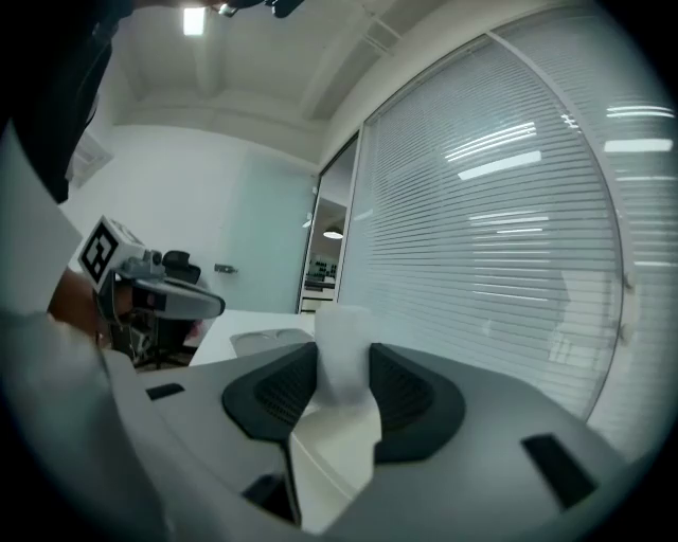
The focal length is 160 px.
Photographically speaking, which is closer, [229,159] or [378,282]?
[378,282]

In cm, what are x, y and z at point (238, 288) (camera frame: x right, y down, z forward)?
(-103.7, 21.8, 144.3)

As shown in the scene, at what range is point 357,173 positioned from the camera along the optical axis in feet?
3.248

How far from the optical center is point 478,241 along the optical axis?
354 mm

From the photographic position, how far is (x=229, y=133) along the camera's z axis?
1.303 metres

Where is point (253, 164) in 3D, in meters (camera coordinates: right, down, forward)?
(-0.976, -1.135, 1.464)

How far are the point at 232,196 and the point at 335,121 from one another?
1.550m

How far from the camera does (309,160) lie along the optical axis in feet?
5.788

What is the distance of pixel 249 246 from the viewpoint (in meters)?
1.485

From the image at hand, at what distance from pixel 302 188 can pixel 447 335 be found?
189.8 centimetres

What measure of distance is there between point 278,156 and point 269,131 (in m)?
0.394

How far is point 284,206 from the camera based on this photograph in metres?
1.640

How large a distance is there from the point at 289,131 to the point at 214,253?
68.22 inches

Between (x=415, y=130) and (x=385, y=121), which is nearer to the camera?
(x=415, y=130)

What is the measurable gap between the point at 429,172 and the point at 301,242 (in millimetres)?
1464

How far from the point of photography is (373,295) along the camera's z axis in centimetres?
69.5

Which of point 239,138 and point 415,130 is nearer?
point 415,130

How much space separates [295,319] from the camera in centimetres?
73.7

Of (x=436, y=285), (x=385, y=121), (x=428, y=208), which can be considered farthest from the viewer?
(x=385, y=121)

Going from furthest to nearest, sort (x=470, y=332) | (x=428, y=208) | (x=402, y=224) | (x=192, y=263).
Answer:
(x=192, y=263) > (x=402, y=224) > (x=428, y=208) > (x=470, y=332)

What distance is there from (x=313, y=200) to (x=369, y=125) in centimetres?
103.7

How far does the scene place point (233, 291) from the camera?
1419mm

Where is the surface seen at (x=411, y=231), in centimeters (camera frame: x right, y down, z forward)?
(26.3, -13.4, 56.7)
